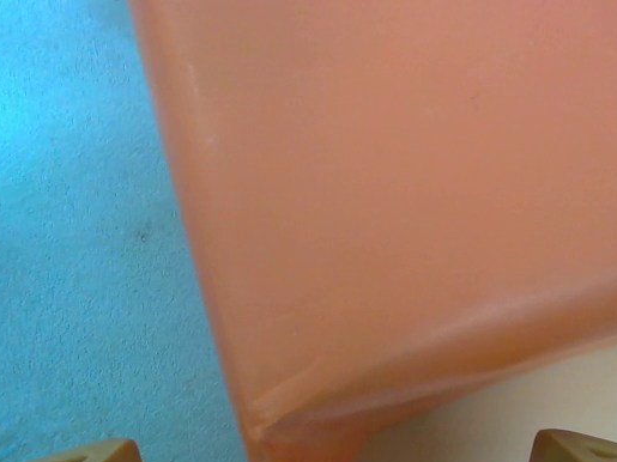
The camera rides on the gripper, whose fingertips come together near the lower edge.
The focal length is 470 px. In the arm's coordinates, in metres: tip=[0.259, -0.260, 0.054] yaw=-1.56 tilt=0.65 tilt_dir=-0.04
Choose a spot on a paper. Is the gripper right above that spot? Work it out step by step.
Paper: pixel (430, 180)
Where the gripper would land: (326, 432)
Gap right in the image ≈ 0.031 m
Gap up in the image ≈ 0.074 m
Image right, in the arm's axes = (cos(yaw), sin(yaw)) = (cos(-1.56), sin(-1.56)) = (0.011, -1.000)
Image up, in the arm's axes = (-sin(yaw), cos(yaw)) = (1.000, 0.011)
Move = gap right * image right + gap up * image up = 0.031 * (0.011, -1.000) + 0.074 * (1.000, 0.011) = (0.074, -0.030) m
Goal = tip + move = (0.259, -0.260) + (0.074, -0.030) = (0.333, -0.290) m
Distance to move = sqrt(0.074^2 + (-0.030)^2) = 0.080 m
Lined up (within 0.02 m)? 0.080 >= 0.02, so no
